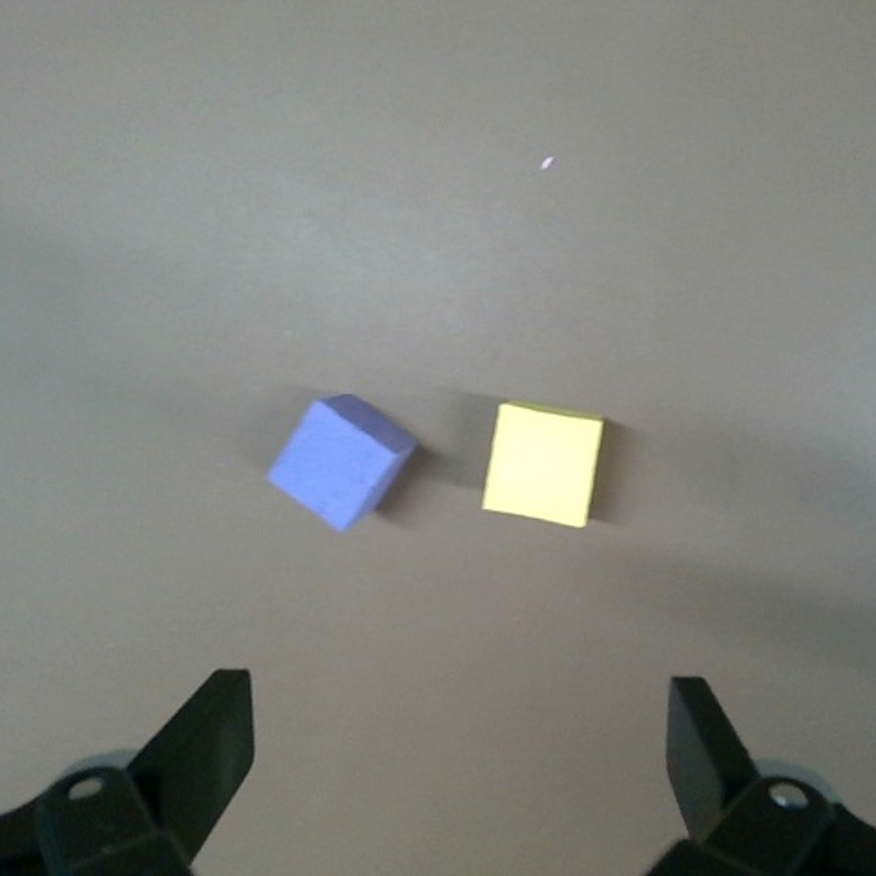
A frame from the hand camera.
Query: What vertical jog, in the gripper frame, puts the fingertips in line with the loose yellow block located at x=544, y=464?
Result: In the gripper frame, the vertical correction needed to align with the loose yellow block located at x=544, y=464 is 2.9 centimetres up.
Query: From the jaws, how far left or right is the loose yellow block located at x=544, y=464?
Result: Laterally, the loose yellow block located at x=544, y=464 lies away from the gripper tips by 3.3 centimetres to the right.
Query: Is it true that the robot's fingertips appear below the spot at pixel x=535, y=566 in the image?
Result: Yes.
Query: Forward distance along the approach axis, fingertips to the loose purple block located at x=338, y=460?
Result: Depth-wise, along the approach, the loose purple block located at x=338, y=460 lies in front of the fingers by 27.1 centimetres.
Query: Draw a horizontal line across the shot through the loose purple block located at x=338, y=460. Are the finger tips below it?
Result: Yes.
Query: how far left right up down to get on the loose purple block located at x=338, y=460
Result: For the TCP to aim directly at the loose purple block located at x=338, y=460, the required in-plane correction is 9.2 centimetres to the left and 2.9 centimetres up.
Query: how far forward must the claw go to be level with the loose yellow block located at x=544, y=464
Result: In the gripper's forward direction, the gap from the tips to the loose yellow block located at x=544, y=464 measures 25.5 centimetres.
